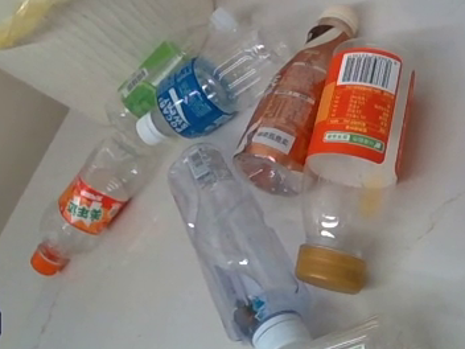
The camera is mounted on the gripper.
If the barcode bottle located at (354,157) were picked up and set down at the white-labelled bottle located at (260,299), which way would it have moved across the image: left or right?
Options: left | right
left
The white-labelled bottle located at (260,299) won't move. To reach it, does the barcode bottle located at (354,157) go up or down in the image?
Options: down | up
down
